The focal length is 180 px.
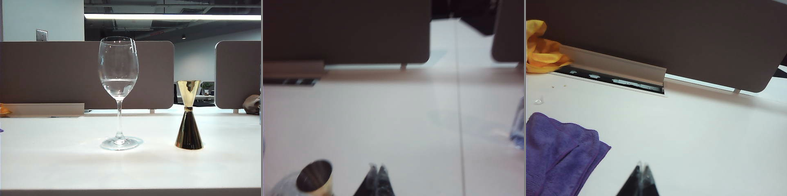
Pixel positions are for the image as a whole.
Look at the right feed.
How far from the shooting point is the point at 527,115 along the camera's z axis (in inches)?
15.70

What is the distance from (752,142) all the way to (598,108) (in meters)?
0.42

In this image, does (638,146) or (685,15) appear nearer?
(638,146)

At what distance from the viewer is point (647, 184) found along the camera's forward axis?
0.33 metres

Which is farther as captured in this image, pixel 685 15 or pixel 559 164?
pixel 685 15

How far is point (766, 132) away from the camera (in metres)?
0.57

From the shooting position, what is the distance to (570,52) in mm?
628

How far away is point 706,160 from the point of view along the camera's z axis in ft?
1.35

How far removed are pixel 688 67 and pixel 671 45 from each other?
10.6 cm

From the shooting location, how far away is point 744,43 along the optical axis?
651 mm

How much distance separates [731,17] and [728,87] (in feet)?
0.87

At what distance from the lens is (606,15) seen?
0.60 m

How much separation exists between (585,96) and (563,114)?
9.3cm

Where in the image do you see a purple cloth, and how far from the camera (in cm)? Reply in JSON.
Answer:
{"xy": [556, 153], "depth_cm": 31.1}

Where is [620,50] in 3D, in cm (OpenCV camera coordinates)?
(-13.9, -16.9, 65.9)

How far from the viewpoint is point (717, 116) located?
579mm

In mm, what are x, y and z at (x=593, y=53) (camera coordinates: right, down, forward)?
(-227, -153, 635)

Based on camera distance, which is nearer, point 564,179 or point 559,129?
point 564,179
